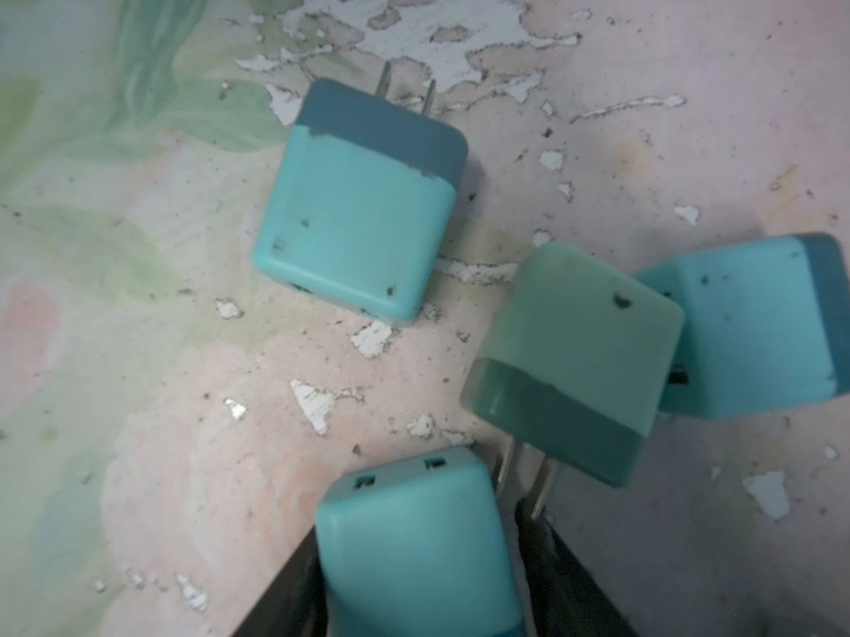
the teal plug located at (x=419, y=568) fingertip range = 0.7 in
